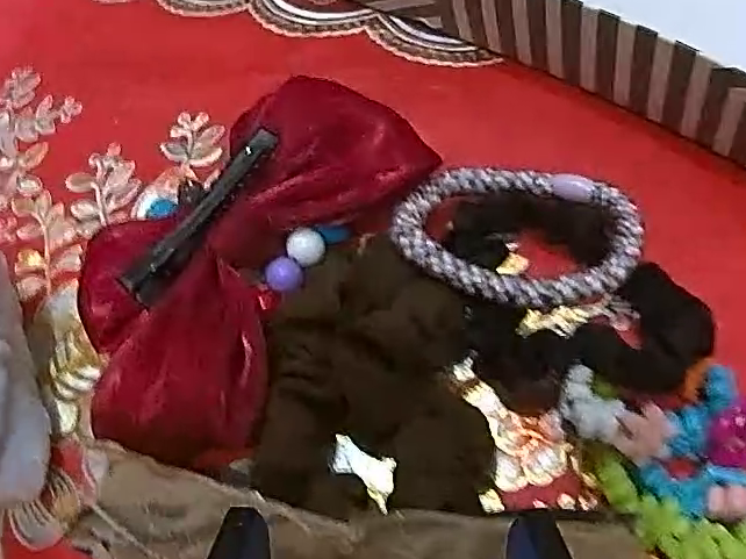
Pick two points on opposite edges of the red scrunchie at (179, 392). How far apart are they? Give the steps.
True span ~ 10.9 cm
Opposite edges: (104, 438), (343, 86)
Span in pixels = sqrt((343 - 104)**2 + (438 - 86)**2) = 425 px
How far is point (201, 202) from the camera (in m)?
0.176
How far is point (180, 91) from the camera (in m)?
0.236
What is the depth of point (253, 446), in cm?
15.9
